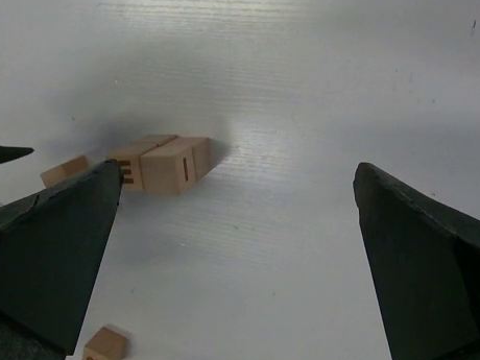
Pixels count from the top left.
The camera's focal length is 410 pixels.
Measured from the fingertips, the plain tan wood block seen at [198, 143] is 18.8 centimeters away.
The tan cube seen at [106, 346] lies roughly 36.1 centimeters from the fingertips.
